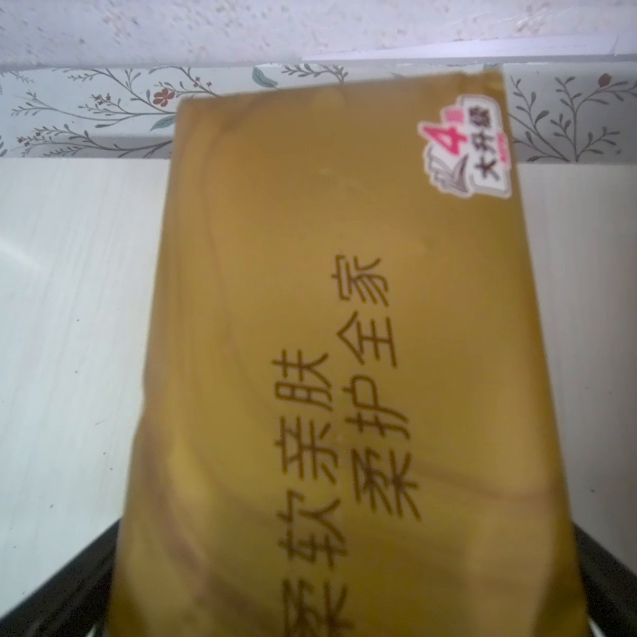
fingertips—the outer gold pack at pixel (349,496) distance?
4.6 centimetres, roughly.
